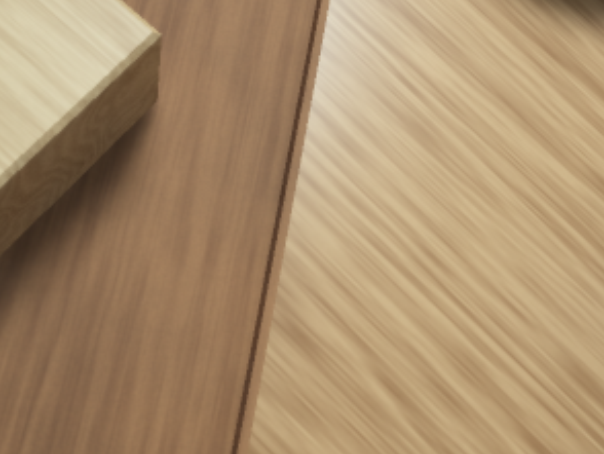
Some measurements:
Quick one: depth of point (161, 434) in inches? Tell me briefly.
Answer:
5 inches.
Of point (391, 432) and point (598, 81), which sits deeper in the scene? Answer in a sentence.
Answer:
Point (598, 81) is farther.
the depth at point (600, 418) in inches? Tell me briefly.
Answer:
7 inches or so.
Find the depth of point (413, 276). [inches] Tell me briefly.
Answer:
6 inches from the camera.
